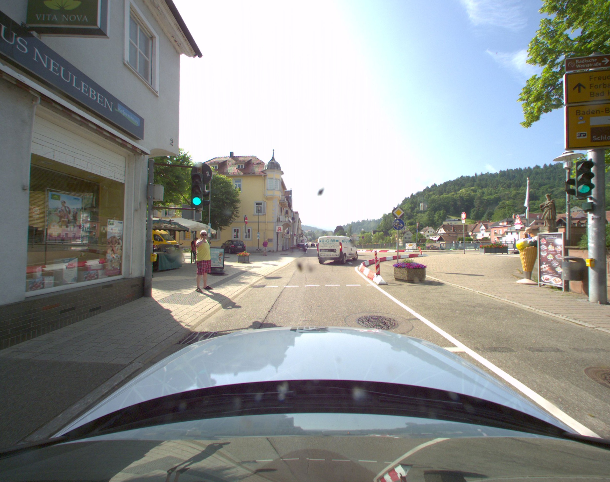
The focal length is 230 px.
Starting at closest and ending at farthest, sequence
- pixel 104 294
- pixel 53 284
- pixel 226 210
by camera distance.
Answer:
pixel 53 284, pixel 104 294, pixel 226 210

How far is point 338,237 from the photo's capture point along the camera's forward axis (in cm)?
1477

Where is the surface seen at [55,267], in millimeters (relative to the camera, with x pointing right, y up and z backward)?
(-4788, -495, -4530)

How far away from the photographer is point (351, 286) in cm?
763

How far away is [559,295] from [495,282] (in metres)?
1.99

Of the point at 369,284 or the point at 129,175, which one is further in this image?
the point at 369,284

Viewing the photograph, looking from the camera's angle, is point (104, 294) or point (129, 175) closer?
point (104, 294)

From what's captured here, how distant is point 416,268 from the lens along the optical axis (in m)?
8.48

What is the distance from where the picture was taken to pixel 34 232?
359 cm

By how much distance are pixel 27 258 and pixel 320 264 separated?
12900mm

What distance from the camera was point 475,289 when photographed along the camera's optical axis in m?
7.25

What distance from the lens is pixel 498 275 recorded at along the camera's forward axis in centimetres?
946

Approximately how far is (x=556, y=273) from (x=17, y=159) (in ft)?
40.6

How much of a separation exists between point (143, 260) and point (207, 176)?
2.64m

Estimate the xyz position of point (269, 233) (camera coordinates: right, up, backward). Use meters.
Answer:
(-4.80, 1.00, -31.78)

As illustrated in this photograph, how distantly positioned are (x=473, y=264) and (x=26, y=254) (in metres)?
15.8

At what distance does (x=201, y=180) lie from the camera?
19.4 feet

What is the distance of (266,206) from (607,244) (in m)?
29.3

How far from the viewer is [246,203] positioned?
32.1m

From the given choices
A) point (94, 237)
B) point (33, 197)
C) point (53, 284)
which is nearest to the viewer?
point (33, 197)

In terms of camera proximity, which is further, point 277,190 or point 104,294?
point 277,190

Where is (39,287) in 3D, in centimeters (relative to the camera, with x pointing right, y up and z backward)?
(-429, -74, -382)

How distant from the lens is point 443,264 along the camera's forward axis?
12997mm
